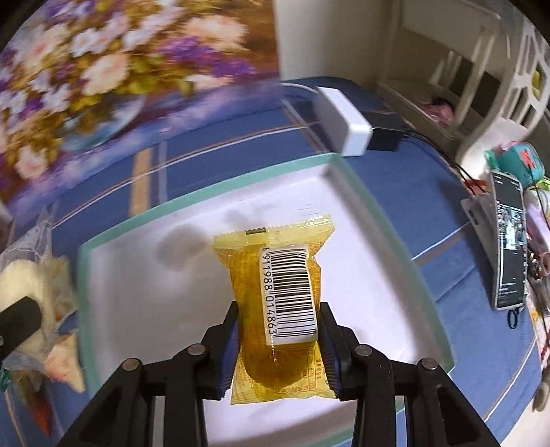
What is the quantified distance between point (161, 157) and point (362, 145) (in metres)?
0.259

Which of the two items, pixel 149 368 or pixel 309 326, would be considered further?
pixel 309 326

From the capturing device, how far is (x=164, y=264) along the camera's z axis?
0.189 metres

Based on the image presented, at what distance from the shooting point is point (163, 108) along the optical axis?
263 mm

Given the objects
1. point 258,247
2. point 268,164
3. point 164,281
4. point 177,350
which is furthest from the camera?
point 268,164

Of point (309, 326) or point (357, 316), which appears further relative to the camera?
point (357, 316)

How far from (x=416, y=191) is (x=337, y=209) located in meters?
0.111

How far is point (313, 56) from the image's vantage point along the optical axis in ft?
1.173

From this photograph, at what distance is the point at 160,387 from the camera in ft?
0.181

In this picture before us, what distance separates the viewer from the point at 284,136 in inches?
11.12

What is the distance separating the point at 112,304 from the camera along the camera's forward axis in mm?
168

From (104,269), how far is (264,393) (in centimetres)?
20.5

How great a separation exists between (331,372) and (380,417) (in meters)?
0.032

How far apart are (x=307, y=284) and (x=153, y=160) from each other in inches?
11.05

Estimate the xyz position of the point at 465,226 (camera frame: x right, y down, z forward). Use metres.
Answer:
(0.233, -0.004, 0.204)

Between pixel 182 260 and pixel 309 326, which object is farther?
pixel 182 260

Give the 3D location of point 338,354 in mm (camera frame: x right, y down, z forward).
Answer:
(23, 45, 67)

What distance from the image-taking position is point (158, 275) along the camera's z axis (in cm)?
18.4

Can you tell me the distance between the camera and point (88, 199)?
24.9cm

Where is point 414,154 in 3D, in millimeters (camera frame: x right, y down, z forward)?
(195, -102, 267)

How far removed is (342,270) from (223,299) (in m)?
0.102

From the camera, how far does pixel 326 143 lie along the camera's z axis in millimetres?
273

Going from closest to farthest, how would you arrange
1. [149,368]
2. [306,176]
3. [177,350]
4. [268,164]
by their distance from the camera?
[149,368] → [177,350] → [306,176] → [268,164]
